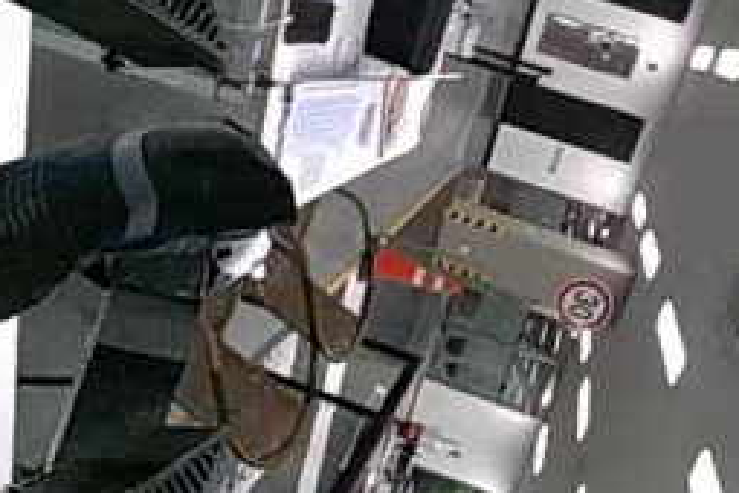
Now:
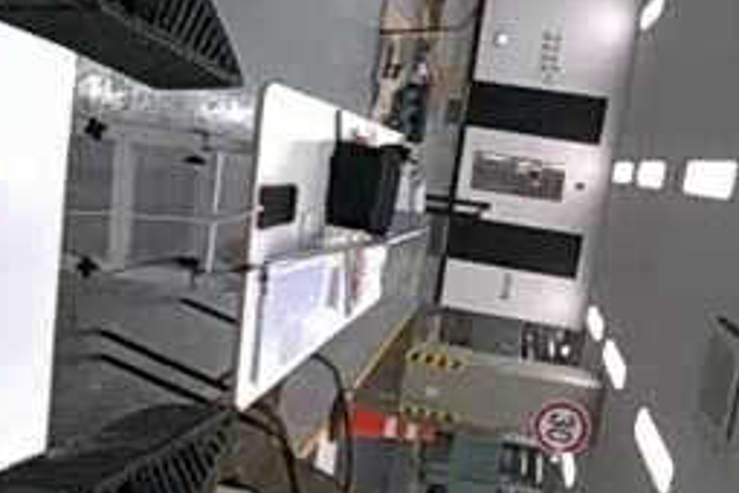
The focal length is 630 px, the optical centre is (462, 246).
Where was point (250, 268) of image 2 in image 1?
[273, 84]
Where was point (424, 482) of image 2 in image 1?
[445, 333]
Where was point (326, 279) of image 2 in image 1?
[359, 114]
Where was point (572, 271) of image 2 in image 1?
[627, 154]
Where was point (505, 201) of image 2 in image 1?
[569, 70]
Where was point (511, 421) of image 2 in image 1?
[542, 292]
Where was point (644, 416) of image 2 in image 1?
[668, 308]
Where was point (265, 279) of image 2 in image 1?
[289, 100]
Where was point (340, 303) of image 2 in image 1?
[373, 141]
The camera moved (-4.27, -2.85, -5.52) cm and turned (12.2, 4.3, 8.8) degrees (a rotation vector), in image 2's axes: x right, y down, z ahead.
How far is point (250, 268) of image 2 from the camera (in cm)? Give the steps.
In image 1: (273, 84)
Lens distortion: small
Without the rotation = (273, 84) rotated by (-12.2, -4.3, -8.8) degrees = (213, 253)
Shift in x = 213 - 250 = -37 px
Pixels from centre = 213 - 462 = -249 px
Depth = (focal length · move right - pixels from centre · move ahead) / shift = (630 · (-4.27) - (-249) · (-5.52)) / (-37) = (-2690.1 - 1374.48) / (-37) = -4064.58 / (-37) = 109.9 cm
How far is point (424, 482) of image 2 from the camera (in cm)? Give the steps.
In image 1: (445, 333)
Lens distortion: small
Without the rotation = (445, 333) rotated by (-12.2, -4.3, -8.8) degrees = (420, 482)
Shift in x = 420 - 424 = -4 px, too small to triangulate
Depth by eye ≈ 951.7 cm
